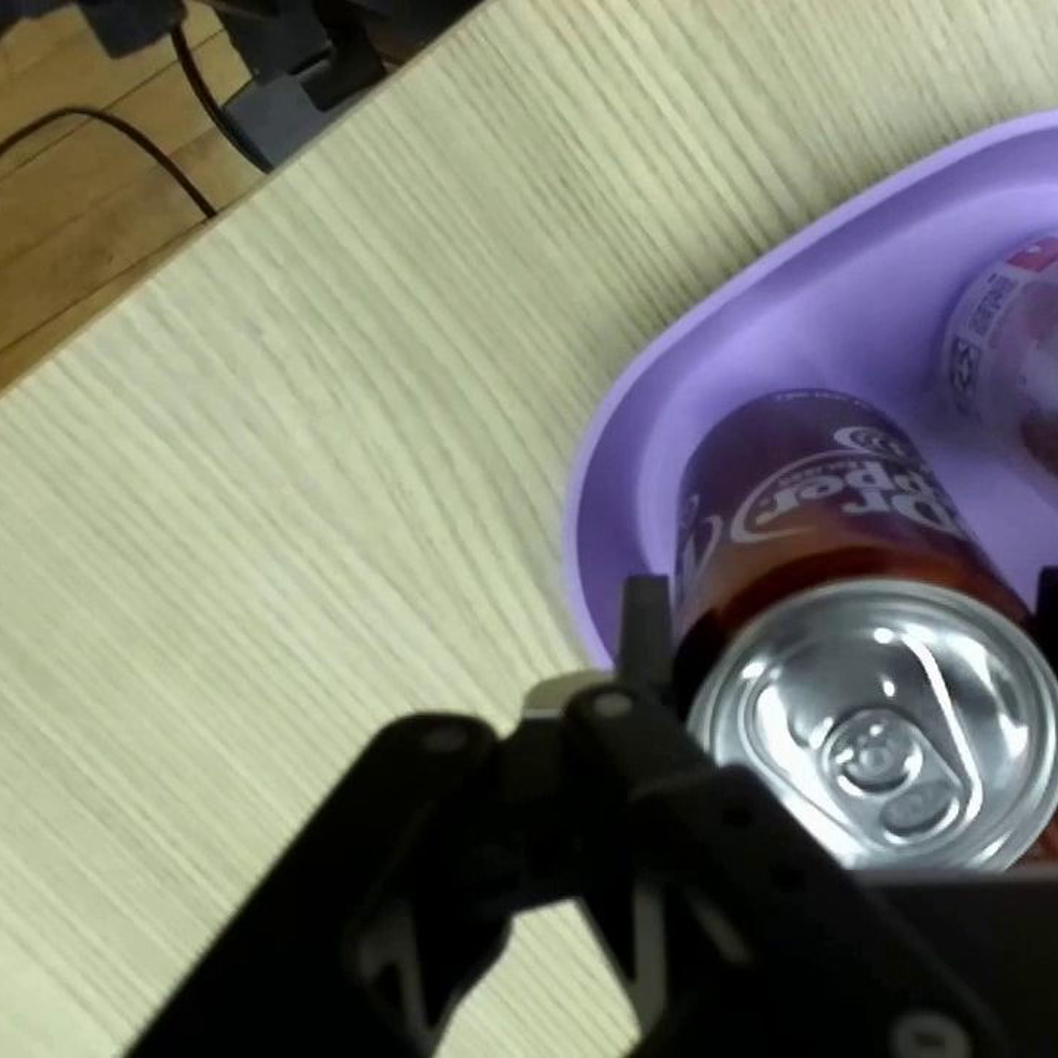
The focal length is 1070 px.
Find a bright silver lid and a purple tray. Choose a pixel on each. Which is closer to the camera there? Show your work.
Bright silver lid: at (882, 703), depth ≈ 14.6 cm
Purple tray: at (830, 313), depth ≈ 25.5 cm
Depths: 14.6 < 25.5
Closer: bright silver lid
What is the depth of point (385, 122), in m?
0.24
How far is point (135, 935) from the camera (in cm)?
31.5
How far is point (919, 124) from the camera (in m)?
0.24
